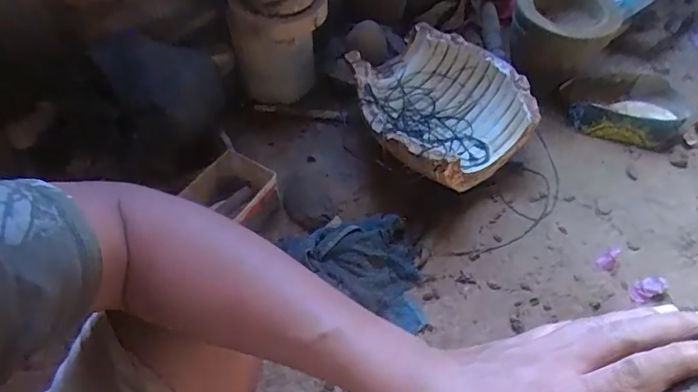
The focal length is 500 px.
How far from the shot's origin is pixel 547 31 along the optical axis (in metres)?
1.208

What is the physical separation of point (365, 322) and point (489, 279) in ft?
2.108

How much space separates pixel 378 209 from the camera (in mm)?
1013

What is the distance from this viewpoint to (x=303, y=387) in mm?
795

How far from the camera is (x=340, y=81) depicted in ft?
3.625

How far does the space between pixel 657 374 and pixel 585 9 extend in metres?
1.175

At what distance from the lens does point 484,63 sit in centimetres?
103.1

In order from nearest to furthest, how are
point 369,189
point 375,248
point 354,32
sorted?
point 375,248 → point 369,189 → point 354,32

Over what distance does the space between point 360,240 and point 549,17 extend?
29.05 inches

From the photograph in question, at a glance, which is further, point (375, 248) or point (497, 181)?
point (497, 181)

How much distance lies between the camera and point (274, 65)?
1108mm

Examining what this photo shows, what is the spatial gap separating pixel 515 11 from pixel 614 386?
1.090m

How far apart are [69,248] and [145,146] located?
0.695 m

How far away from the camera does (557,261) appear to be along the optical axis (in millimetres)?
936

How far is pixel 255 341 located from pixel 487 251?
2.279ft

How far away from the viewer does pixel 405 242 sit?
93.4 centimetres

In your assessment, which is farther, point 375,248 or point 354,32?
point 354,32

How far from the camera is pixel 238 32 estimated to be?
40.14 inches

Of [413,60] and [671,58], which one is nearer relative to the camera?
[413,60]

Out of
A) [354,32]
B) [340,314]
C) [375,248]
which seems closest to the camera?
[340,314]

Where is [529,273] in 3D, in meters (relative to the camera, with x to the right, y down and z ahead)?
(0.331, 0.142, 0.923)

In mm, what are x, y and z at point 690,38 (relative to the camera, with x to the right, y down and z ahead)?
(826, -380, 1259)

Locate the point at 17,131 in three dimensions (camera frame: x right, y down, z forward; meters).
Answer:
(-0.628, -0.123, 0.922)
